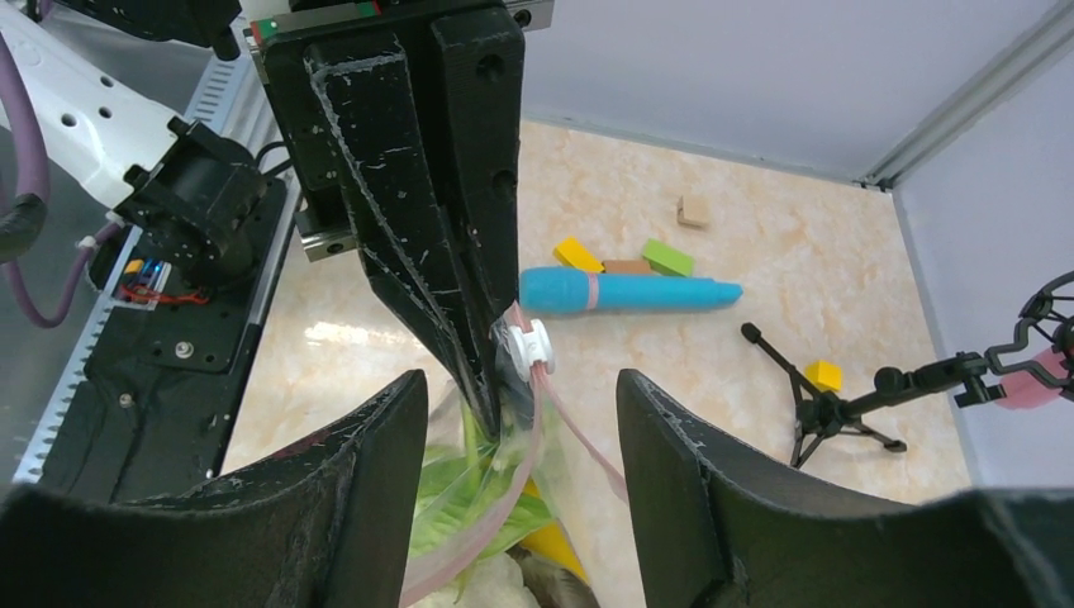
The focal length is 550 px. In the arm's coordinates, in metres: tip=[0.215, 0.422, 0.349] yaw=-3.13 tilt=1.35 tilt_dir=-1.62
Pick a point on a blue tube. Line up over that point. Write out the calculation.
Blue tube: pixel (554, 288)
Going straight down, the gripper lands at: (503, 411)
Offset right in the image: about 0.092 m
Offset up in the image: about 0.197 m
Image right, in the arm's axes = (cos(yaw), sin(yaw)) = (cos(-3.13), sin(-3.13)) = (-1.000, -0.012)
Image up, in the arm's axes = (-sin(yaw), cos(yaw)) = (0.012, -1.000)
Move = offset right * image right + offset up * image up = 0.092 * (-1.000, -0.012) + 0.197 * (0.012, -1.000) = (-0.090, -0.198) m
New position = tip + move = (0.215, 0.422) + (-0.090, -0.198) = (0.125, 0.224) m
Distance to move = sqrt((-0.090)^2 + (-0.198)^2) = 0.217 m
Lined up before moving (within 0.02 m)? 0.217 >= 0.02, so no
